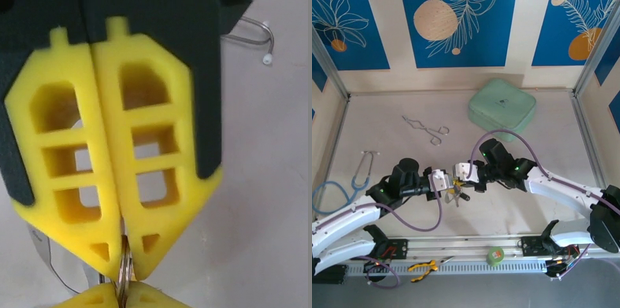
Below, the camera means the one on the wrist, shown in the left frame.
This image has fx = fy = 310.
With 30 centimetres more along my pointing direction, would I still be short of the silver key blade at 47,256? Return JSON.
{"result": false}
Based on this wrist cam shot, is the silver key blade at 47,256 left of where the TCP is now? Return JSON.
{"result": true}
